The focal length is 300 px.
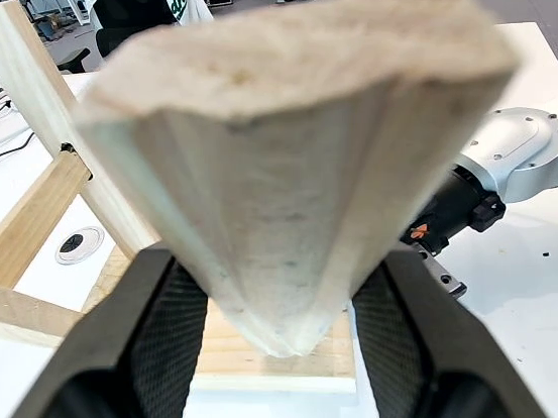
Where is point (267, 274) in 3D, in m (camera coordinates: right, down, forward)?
(-0.002, 0.014, 0.067)

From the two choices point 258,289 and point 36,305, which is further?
point 36,305

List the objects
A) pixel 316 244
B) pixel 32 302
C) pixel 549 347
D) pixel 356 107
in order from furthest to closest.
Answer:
1. pixel 549 347
2. pixel 32 302
3. pixel 316 244
4. pixel 356 107

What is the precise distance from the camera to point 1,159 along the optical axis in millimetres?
494

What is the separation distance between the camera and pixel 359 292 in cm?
8.0

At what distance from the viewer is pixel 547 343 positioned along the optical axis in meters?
0.212

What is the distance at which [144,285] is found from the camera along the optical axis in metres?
0.063

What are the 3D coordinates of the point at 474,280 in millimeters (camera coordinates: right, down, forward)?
(159, 58, 250)

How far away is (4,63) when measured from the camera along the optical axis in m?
0.171

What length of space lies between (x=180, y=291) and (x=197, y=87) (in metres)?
0.046

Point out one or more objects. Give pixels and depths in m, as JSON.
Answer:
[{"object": "tilted leg", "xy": [290, 155], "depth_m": 0.044}]

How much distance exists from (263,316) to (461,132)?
6.9cm

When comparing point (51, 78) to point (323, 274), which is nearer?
point (323, 274)

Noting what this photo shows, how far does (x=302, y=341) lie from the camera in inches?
4.34

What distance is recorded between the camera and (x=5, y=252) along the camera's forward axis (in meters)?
0.159

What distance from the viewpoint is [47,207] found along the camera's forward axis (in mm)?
184

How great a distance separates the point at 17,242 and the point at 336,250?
7.35 inches
